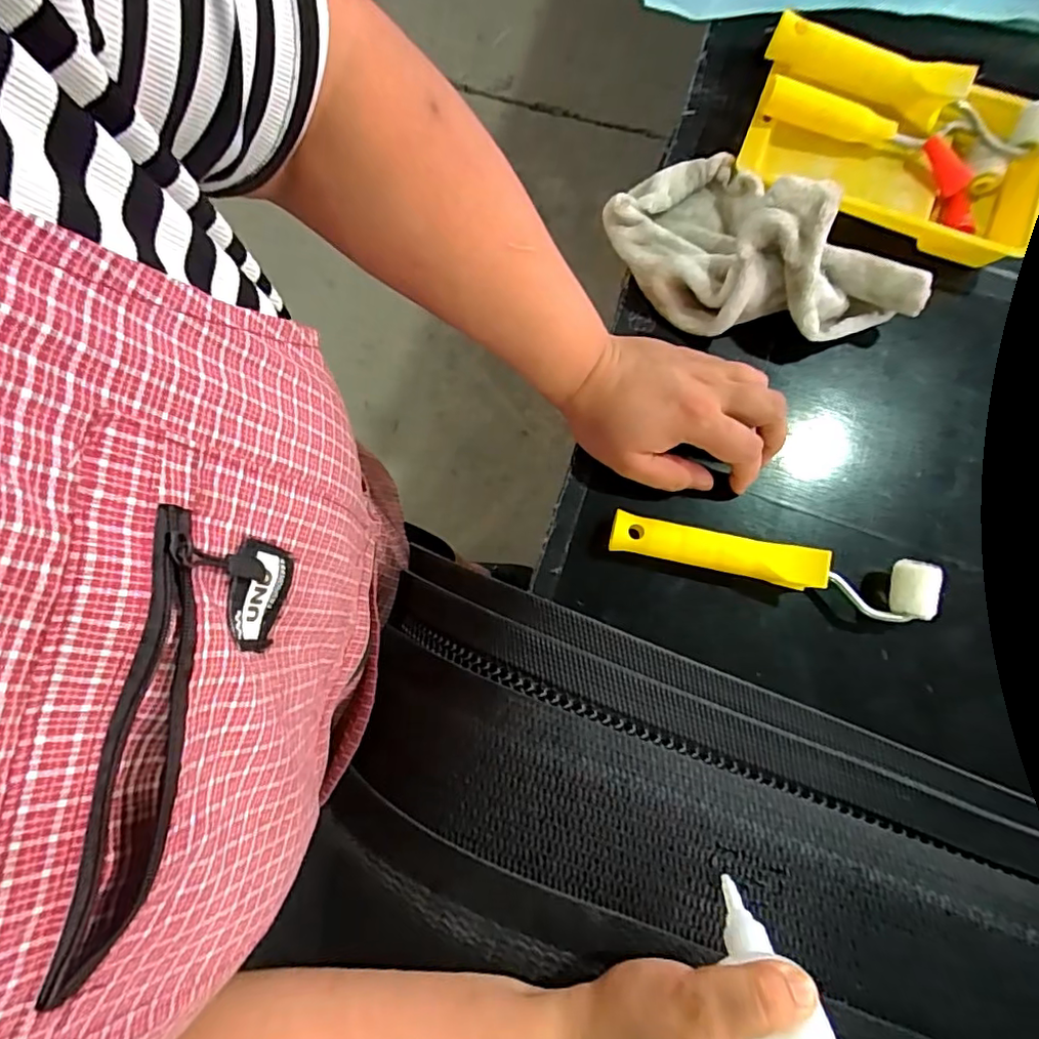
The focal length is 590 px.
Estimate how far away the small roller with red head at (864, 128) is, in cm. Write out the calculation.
Opposite edges: (768, 78), (969, 196)
Physical span: about 15.9 cm
Span in the image = sqrt((969 - 768)^2 + (196 - 78)^2) = 233 px
Distance = focal length * physical span / span in the image = 590 * 15.9 / 233 = 40.3 cm
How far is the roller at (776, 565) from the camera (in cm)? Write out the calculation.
Opposite edges: (609, 542), (940, 599)
Physical span: about 21.4 cm
Span in the image = sqrt((940 - 609)^2 + (599 - 542)^2) = 336 px
Distance = focal length * physical span / span in the image = 590 * 21.4 / 336 = 37.6 cm
